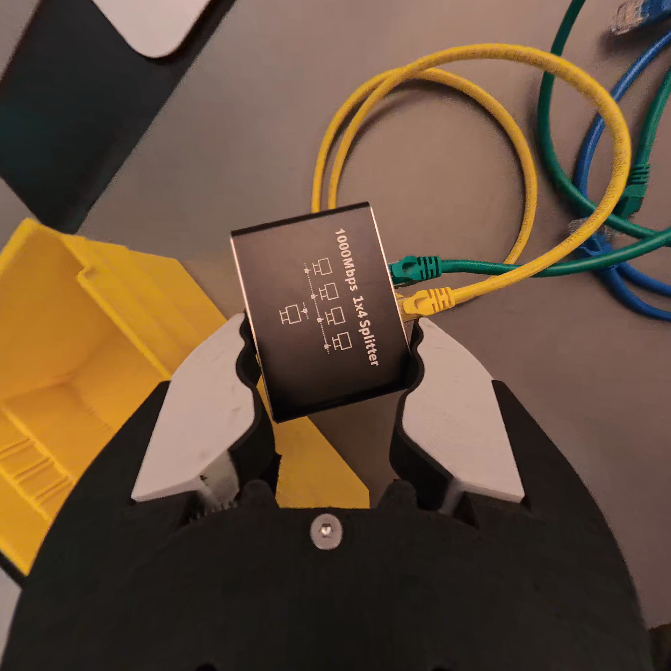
How much distance separates the camera from the black ethernet switch at pixel (321,310)? Measure in cm. Just the number. -> 11.7
How much distance separates the camera from the grey table at pixel (232,120)? Measure in cm. Just the number. -> 20.7
How much distance separates the camera from the spot at pixel (101,217)? Measure in cm. Just the number. -> 24.3
How much distance separates the camera from the spot at pixel (503,426)? Measure in cm. Just the number. -> 7.3
How much distance separates the camera from the spot at pixel (596,233)? Measure in cm. Just the number. -> 17.2
